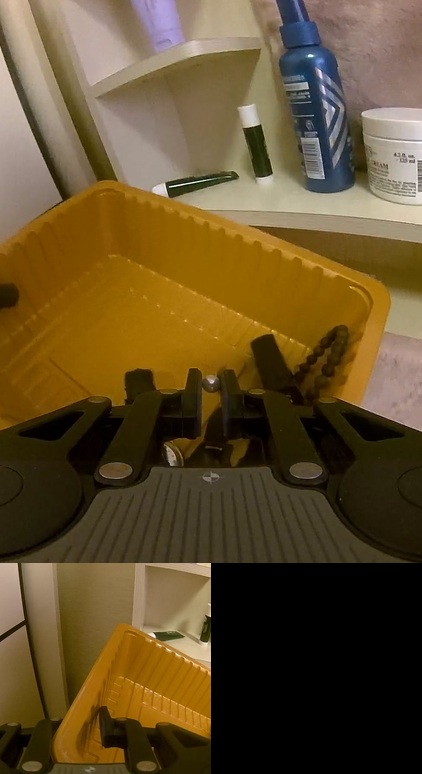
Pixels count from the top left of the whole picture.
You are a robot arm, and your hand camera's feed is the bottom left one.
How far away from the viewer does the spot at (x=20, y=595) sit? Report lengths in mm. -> approximately 371 mm
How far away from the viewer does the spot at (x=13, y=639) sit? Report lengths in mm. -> approximately 379 mm
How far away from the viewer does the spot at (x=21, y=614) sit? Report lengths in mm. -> approximately 388 mm
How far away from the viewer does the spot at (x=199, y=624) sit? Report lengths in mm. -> approximately 346 mm
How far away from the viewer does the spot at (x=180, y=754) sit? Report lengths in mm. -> approximately 66 mm
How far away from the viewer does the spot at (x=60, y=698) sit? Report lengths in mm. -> approximately 540 mm
